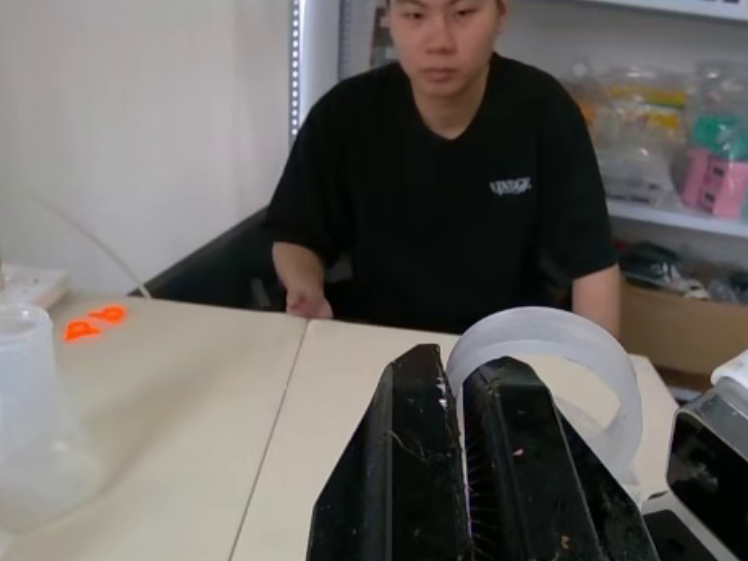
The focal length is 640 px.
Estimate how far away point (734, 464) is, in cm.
15.3
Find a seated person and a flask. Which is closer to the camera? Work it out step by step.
Seated person: at (439, 184), depth ≈ 96.7 cm
Flask: at (17, 409), depth ≈ 39.4 cm
Depths: 39.4 < 96.7
Answer: flask
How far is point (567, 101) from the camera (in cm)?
95.3
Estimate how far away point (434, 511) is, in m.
0.063
